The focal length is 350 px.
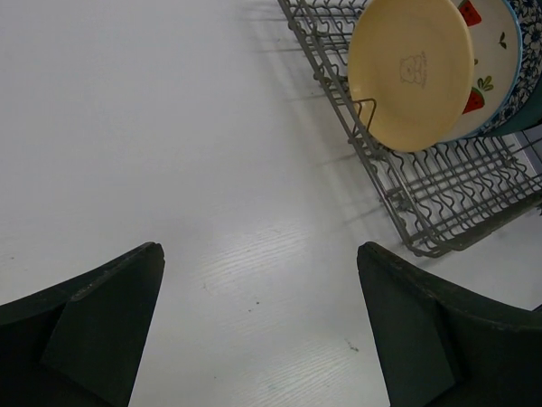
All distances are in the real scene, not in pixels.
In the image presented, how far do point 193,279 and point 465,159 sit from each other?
0.49 meters

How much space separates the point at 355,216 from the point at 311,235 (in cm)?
7.5

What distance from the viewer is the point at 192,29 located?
0.47 m

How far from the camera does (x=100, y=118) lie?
0.38 m

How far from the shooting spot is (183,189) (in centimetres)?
38.5

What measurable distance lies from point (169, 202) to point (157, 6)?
0.883 feet

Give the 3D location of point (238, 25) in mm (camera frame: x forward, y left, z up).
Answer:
(505, 46, 253)

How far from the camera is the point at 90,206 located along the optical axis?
343mm

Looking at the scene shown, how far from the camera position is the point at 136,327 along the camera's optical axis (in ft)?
0.40

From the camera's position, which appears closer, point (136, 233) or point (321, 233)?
point (136, 233)

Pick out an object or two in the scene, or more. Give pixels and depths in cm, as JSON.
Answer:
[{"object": "orange-yellow plate", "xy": [408, 71], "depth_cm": 42.9}]

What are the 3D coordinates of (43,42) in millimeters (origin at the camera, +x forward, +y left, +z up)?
(384, 247, 174)

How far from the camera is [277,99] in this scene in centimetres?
48.5

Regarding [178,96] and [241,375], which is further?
[178,96]

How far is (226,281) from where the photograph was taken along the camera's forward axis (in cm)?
36.7

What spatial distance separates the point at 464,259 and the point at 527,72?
257 mm

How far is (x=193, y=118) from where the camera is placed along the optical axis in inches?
16.64
